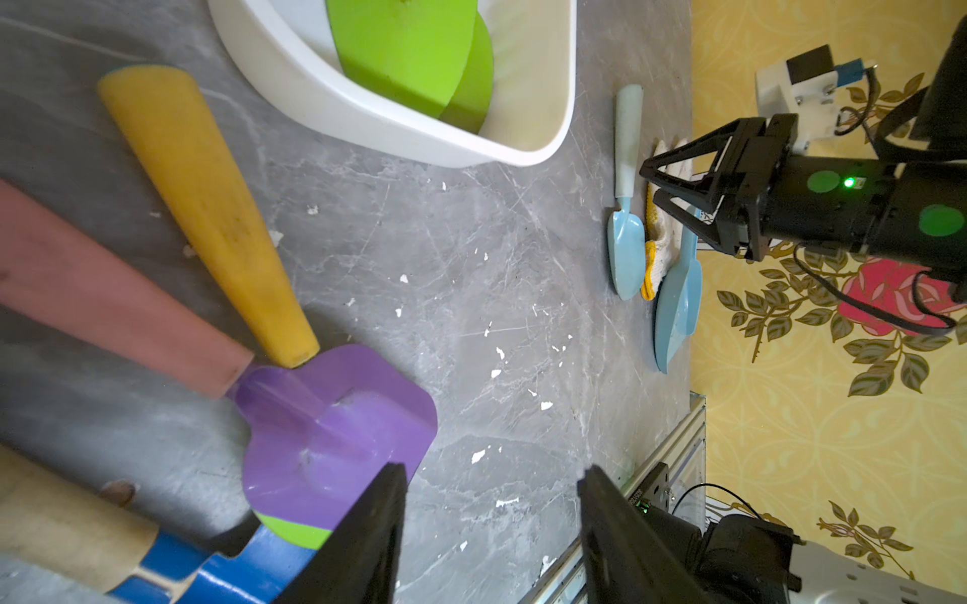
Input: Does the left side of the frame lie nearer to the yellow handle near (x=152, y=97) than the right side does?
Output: yes
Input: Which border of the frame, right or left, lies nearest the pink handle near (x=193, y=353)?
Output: left
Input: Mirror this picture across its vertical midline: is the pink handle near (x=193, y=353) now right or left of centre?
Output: right
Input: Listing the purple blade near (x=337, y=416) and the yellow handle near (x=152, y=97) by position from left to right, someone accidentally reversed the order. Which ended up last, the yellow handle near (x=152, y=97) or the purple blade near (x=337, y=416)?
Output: the yellow handle
